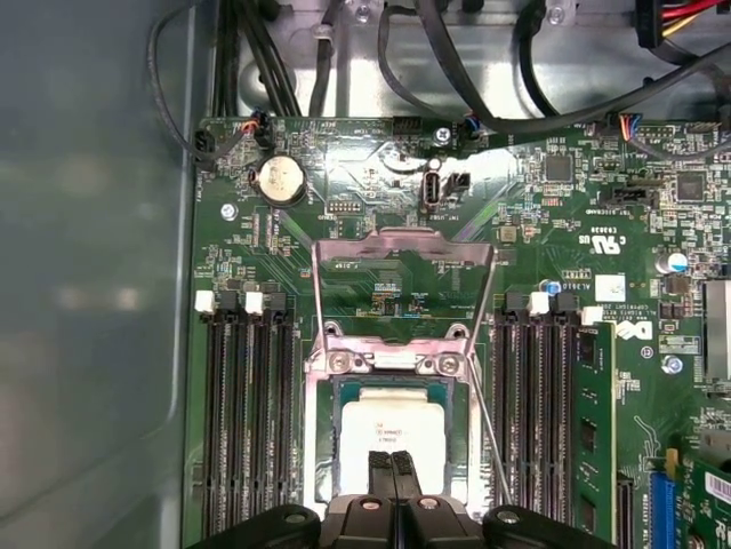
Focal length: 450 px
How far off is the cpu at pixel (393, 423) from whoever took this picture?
Approximately 186 millimetres

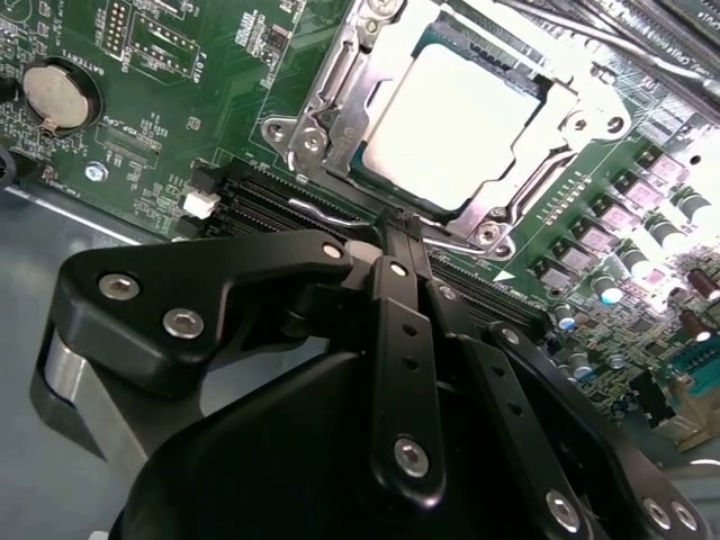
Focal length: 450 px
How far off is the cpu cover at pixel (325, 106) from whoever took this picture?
Approximately 137 millimetres

